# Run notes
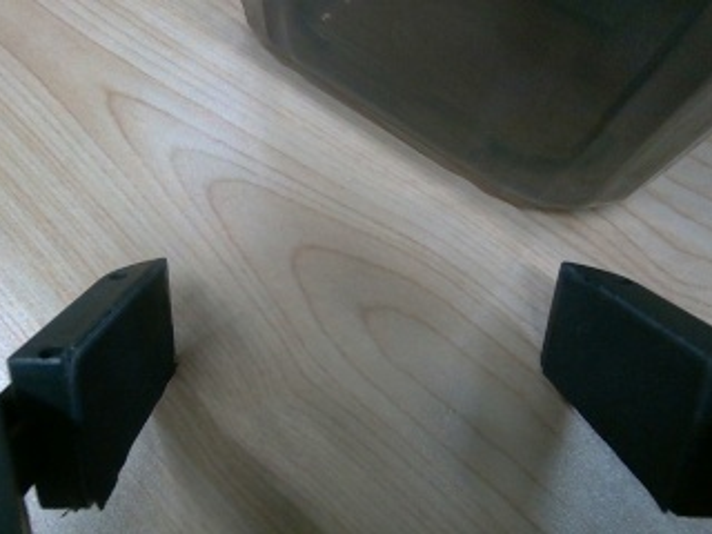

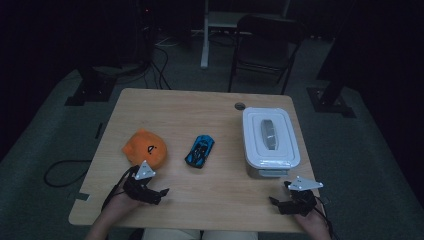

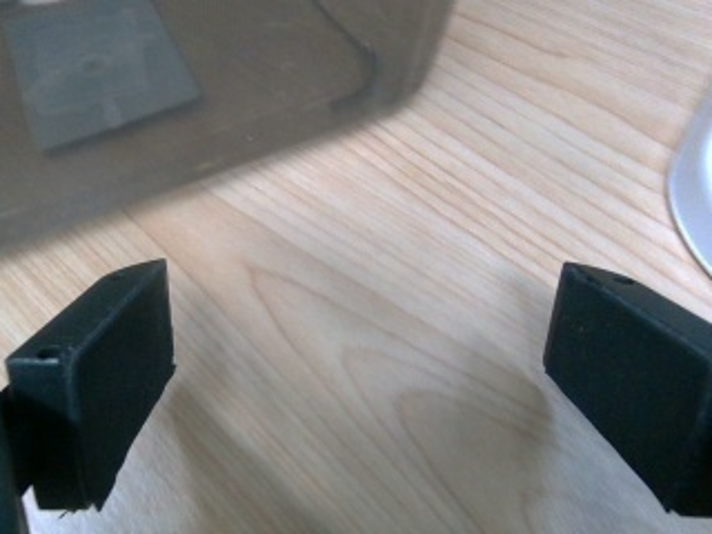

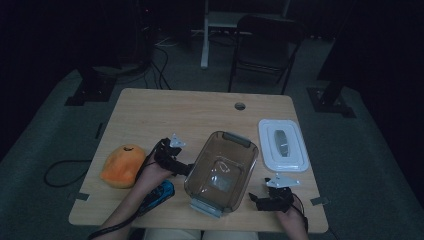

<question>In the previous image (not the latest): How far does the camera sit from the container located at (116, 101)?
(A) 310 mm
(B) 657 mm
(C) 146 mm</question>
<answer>C</answer>
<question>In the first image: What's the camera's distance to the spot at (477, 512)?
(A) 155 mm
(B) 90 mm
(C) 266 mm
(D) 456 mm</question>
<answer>B</answer>
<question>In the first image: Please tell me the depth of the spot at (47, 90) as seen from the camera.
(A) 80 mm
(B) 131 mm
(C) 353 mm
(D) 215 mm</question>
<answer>B</answer>
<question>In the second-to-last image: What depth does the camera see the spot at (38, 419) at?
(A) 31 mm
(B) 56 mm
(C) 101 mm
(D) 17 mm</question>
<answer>B</answer>
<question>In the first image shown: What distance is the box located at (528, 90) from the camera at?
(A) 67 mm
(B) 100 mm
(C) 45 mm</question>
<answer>B</answer>
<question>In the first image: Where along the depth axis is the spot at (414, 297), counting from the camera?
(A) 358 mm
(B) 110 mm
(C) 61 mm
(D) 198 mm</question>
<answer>B</answer>
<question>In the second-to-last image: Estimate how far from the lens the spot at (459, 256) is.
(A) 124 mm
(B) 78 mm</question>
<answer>A</answer>
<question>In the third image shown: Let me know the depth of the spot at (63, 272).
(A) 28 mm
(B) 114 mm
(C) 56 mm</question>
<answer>B</answer>
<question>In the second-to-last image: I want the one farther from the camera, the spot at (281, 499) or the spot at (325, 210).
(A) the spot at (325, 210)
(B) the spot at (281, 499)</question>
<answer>A</answer>
